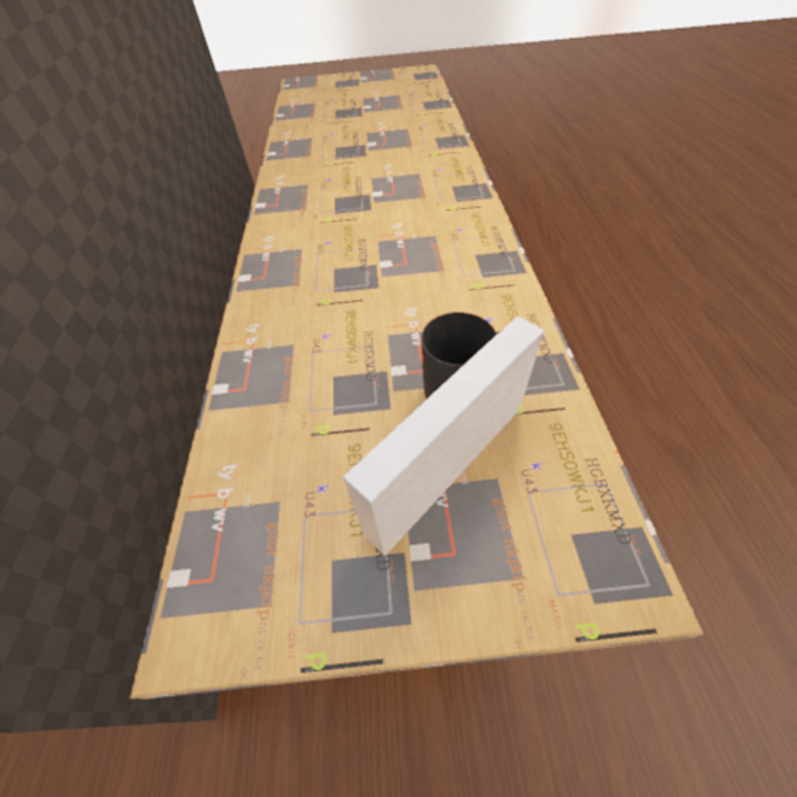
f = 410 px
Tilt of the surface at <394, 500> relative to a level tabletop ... 90 deg
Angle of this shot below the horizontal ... 53 deg
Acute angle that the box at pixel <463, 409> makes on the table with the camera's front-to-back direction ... 47 deg
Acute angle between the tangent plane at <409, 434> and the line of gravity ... 90 deg
